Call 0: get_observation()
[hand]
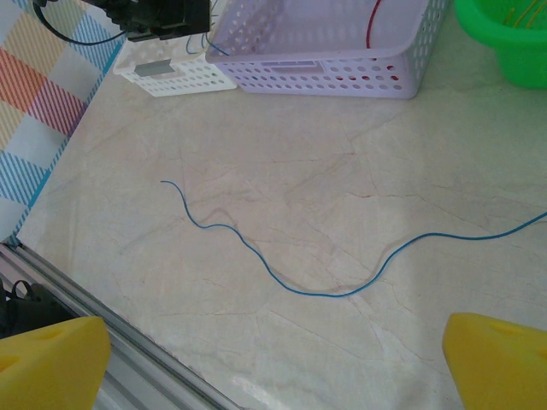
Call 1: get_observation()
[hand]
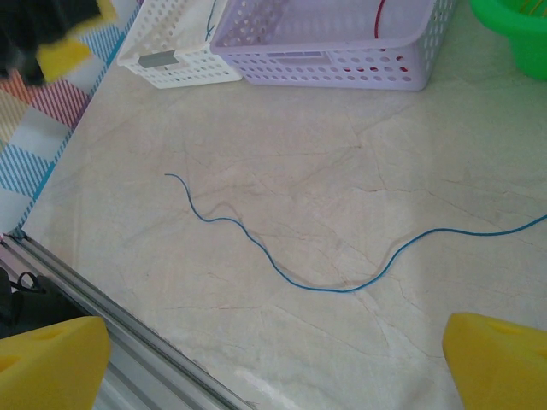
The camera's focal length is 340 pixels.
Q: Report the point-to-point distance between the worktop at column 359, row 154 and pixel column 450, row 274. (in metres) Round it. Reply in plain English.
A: The real-world distance between the worktop at column 359, row 154 and pixel column 450, row 274 is approximately 0.15m.
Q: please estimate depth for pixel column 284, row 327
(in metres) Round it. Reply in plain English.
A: Pixel column 284, row 327 sits 0.33m from the camera.
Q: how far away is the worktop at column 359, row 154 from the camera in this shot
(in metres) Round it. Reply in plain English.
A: From the look of it, the worktop at column 359, row 154 is 0.35m from the camera.
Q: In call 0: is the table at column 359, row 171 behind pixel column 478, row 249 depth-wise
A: Yes
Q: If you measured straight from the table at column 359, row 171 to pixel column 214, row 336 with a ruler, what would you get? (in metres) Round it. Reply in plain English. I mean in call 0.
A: The actual distance between the table at column 359, row 171 and pixel column 214, row 336 is close to 0.23m.
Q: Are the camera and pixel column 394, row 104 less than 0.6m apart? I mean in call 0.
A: Yes
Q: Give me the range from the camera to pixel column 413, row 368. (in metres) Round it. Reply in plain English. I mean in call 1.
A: Pixel column 413, row 368 has a depth from the camera of 0.26m.
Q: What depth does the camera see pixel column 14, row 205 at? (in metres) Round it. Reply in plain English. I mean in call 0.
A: Seen from the camera, pixel column 14, row 205 lies at a depth of 0.70m.
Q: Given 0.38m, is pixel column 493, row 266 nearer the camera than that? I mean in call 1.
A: Yes
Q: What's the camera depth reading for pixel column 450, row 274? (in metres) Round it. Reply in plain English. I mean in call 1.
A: The camera is separated from pixel column 450, row 274 by 0.27m.
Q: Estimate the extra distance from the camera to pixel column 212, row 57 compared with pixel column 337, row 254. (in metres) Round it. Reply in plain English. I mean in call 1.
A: Taking pixel column 337, row 254 as the reference, pixel column 212, row 57 is farther away by 0.11m.
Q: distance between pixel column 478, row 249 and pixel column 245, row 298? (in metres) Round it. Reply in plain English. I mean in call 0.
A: Taking depth into account, pixel column 478, row 249 and pixel column 245, row 298 are 0.22m apart.
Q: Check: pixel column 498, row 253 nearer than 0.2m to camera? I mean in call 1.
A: No
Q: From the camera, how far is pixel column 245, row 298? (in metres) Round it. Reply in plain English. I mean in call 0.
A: The camera sees pixel column 245, row 298 at a depth of 0.36m.
